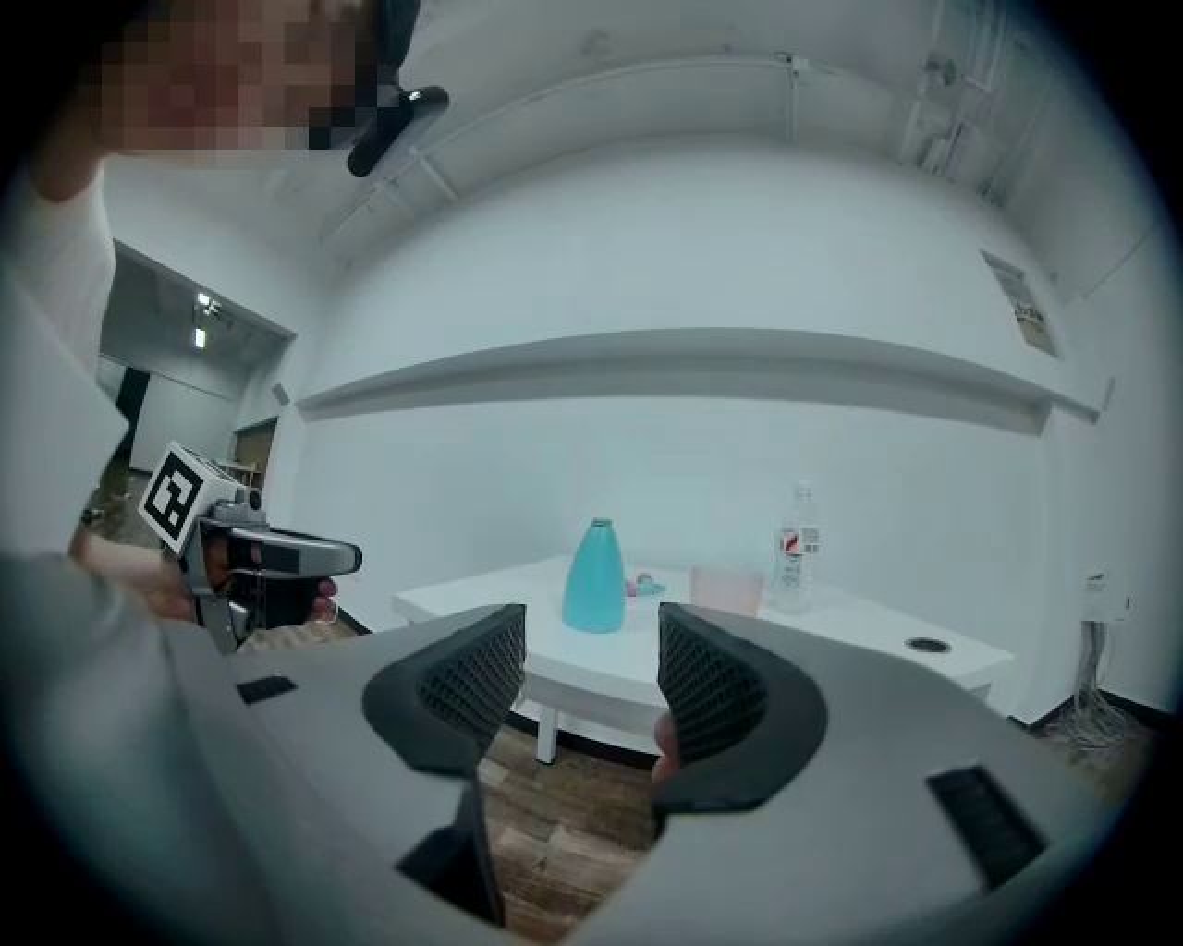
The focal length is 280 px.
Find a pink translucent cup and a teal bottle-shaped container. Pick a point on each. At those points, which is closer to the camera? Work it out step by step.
Pink translucent cup: pixel (725, 592), depth ≈ 25.5 cm
Teal bottle-shaped container: pixel (596, 577), depth ≈ 32.9 cm
Comparison: 25.5 < 32.9
Answer: pink translucent cup
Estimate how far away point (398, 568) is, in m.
1.183
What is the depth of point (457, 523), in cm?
109.3
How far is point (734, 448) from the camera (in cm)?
80.0
